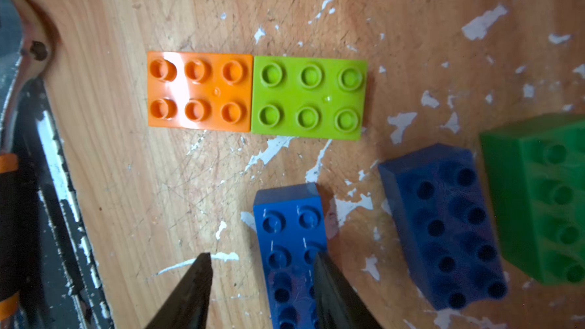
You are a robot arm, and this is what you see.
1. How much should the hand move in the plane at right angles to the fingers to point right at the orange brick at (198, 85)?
left: 3 centimeters / up: 6 centimeters
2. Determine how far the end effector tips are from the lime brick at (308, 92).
7 centimeters
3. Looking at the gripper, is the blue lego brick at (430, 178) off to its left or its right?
right
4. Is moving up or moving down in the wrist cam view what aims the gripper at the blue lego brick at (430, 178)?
up
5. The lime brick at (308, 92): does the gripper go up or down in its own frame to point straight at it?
up
